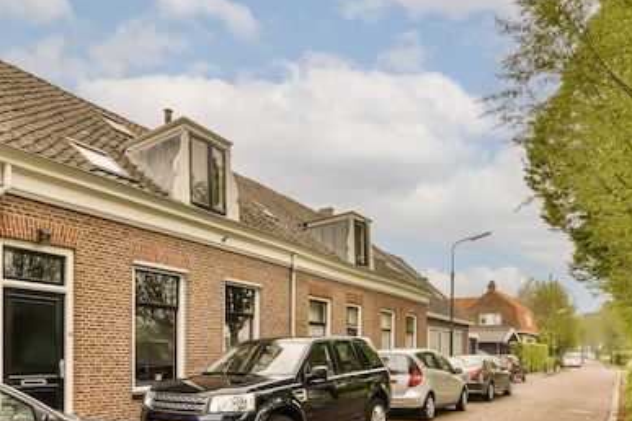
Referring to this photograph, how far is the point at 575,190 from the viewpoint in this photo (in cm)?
790

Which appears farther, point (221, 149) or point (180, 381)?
point (221, 149)

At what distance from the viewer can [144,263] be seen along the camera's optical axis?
9.92m

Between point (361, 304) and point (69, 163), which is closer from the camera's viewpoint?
point (69, 163)

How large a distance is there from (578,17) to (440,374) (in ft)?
29.9

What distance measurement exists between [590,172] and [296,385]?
177 inches

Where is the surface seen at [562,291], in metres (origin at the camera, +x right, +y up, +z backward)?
(22.27, -7.42, -53.83)

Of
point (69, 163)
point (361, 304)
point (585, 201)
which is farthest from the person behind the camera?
point (361, 304)

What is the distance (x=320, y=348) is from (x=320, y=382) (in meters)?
0.64

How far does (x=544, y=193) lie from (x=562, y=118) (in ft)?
17.8

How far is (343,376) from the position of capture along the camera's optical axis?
8.79 m

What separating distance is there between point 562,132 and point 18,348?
8117 mm

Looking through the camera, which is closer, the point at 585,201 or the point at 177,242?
the point at 585,201

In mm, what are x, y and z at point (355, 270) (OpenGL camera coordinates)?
(1214, -1918, -18415)

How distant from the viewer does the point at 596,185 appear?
6.88m

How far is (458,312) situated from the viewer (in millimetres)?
32815

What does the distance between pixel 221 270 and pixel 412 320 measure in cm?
1339

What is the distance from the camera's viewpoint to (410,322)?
23.5 metres

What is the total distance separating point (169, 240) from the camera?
34.8ft

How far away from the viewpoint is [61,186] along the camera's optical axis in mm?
8418

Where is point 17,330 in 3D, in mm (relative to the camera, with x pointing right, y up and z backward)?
(-4179, -1679, -7691)

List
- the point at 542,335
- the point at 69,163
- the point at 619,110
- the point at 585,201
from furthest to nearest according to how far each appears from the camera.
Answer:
the point at 542,335 → the point at 69,163 → the point at 585,201 → the point at 619,110

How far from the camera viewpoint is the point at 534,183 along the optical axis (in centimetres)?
1422
